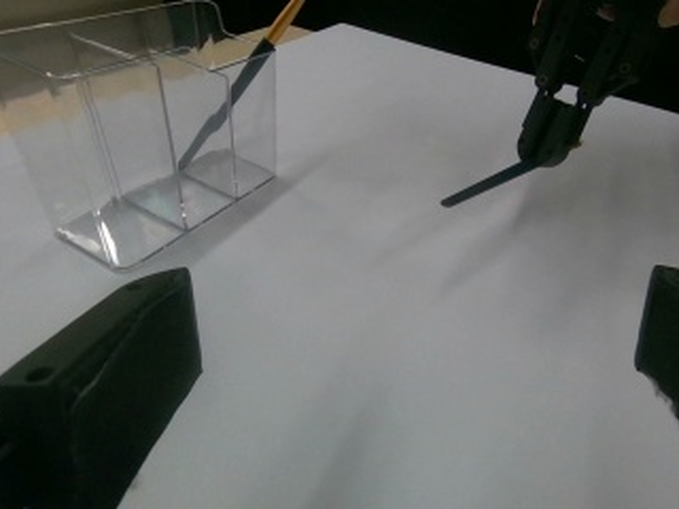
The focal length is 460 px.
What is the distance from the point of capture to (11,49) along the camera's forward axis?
0.208 m

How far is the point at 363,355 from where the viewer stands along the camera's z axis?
0.698ft

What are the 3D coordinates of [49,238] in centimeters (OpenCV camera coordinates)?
(-15.7, -0.9, 26.1)

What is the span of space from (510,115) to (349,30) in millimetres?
275

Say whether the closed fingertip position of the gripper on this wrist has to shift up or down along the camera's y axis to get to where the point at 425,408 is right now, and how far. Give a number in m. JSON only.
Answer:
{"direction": "down", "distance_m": 0.058}

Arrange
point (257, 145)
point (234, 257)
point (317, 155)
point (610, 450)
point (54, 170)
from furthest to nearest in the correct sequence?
point (317, 155)
point (257, 145)
point (234, 257)
point (54, 170)
point (610, 450)

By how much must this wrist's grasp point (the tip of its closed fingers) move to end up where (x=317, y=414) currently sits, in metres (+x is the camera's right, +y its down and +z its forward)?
(-0.027, 0.058, 0.076)

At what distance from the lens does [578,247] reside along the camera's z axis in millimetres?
286

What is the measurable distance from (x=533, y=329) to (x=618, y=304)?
0.061 metres

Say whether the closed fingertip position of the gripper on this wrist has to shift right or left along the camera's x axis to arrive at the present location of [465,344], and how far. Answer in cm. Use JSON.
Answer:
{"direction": "right", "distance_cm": 4.4}

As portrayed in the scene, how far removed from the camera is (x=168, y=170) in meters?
0.239

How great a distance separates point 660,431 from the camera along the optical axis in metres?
0.190

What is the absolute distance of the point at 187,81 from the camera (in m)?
0.225

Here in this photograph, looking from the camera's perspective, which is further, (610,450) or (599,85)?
(599,85)

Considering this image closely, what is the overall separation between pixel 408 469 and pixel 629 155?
35.8 centimetres

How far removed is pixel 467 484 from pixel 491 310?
0.095 m

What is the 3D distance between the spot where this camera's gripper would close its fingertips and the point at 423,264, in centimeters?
15.5

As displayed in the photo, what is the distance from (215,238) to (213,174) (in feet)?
0.119

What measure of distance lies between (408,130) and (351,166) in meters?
0.083

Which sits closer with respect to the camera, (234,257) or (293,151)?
(234,257)

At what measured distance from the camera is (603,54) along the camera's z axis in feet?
0.768

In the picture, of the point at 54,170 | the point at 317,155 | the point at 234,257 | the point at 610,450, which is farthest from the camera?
the point at 317,155

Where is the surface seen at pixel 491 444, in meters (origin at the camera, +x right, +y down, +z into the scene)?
(0.062, 0.077, 0.182)

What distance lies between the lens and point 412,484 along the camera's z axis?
169mm

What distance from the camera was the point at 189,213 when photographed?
0.870ft

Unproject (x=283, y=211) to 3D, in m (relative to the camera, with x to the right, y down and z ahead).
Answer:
(-0.035, -0.027, 0.294)
